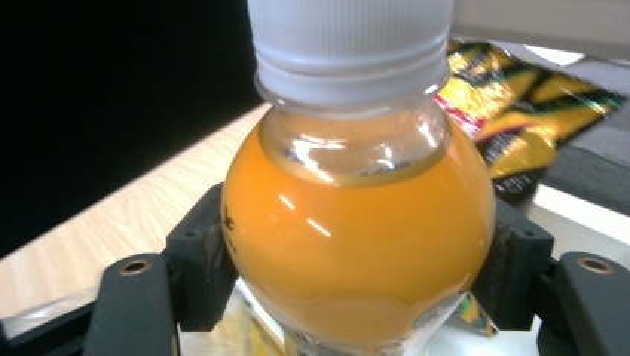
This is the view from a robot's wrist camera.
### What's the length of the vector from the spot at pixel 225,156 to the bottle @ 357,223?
~466 millimetres.

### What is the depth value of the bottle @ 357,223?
~56 millimetres.

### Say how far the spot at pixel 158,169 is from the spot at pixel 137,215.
~92 millimetres.

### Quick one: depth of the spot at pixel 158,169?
~496 millimetres.

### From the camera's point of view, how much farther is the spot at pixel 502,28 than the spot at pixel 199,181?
~861 millimetres.

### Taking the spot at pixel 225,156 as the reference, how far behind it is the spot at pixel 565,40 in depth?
~709 millimetres.

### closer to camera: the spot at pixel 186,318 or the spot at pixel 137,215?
The spot at pixel 186,318.

